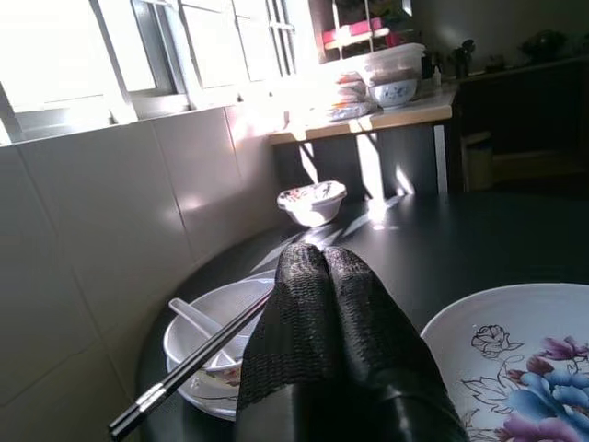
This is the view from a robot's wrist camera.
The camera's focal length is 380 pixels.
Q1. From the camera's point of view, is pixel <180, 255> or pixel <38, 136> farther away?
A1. Pixel <180, 255> is deeper.

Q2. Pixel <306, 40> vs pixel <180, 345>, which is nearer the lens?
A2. The closer one is pixel <180, 345>.

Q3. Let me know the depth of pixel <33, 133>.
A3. Depth: 475mm.

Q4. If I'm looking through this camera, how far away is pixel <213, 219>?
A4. Pixel <213, 219> sits about 682mm away.

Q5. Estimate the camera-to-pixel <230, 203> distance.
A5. 733mm from the camera.

